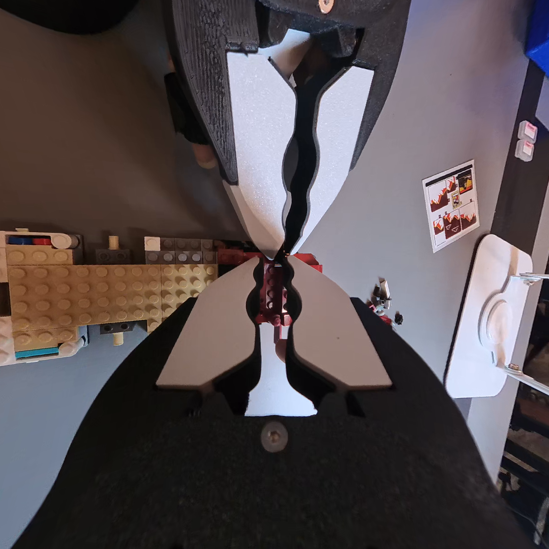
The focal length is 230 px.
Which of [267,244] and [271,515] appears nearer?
[271,515]

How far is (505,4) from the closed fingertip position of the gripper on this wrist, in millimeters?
434

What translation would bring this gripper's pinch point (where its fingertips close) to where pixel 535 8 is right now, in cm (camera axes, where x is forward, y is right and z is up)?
(14.4, 32.6, 32.5)

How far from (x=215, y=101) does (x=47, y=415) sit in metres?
0.19

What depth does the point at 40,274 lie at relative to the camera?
0.11 metres

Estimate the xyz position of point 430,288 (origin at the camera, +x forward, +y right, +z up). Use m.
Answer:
(0.273, 0.185, -0.016)

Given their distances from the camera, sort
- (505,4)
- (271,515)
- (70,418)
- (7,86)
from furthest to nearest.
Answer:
1. (505,4)
2. (70,418)
3. (7,86)
4. (271,515)

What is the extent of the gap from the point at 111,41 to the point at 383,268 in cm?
26.3

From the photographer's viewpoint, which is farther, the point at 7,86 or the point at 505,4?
the point at 505,4

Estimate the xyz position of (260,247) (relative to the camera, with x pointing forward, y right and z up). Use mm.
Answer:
(130, -8, 15)

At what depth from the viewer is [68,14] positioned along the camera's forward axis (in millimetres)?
116

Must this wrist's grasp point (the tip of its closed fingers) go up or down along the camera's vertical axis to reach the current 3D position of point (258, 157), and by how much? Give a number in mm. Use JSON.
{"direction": "up", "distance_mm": 39}

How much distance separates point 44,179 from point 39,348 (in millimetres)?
89

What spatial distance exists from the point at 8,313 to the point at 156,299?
6.6cm

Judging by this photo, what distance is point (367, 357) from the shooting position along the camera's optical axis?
0.07 meters

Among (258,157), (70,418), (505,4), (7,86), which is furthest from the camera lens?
(505,4)

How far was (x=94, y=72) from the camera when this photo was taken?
0.422 feet

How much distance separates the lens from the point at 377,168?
221mm

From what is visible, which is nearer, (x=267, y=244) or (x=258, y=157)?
(x=258, y=157)

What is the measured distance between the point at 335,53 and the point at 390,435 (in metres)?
0.13

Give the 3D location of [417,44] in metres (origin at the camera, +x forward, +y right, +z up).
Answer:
(0.224, 0.138, 0.223)

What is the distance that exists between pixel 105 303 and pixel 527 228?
541mm

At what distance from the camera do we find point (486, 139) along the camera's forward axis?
0.29m

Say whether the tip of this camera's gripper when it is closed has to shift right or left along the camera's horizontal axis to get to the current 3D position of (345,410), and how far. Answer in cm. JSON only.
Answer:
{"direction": "right", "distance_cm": 1.8}

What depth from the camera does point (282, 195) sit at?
109mm

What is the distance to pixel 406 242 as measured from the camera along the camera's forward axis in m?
0.25

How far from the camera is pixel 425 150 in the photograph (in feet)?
0.80
